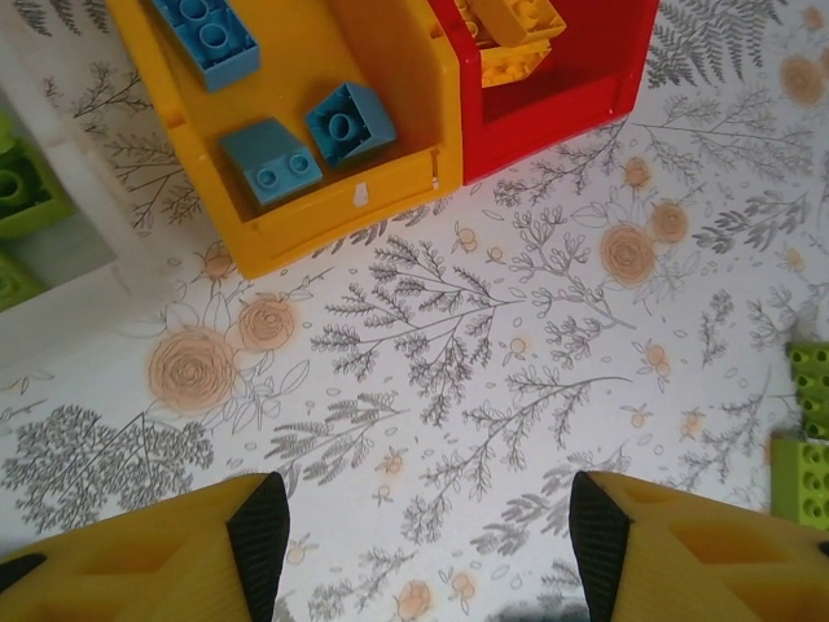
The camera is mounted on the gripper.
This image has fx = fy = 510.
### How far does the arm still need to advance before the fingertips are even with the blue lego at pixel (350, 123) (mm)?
around 200 millimeters

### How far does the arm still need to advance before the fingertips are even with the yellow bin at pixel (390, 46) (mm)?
around 205 millimeters

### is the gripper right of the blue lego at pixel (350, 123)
yes

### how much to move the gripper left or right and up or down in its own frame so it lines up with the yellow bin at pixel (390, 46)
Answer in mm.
left 16 millimeters; up 82 millimeters

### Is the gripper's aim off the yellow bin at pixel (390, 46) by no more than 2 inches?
no

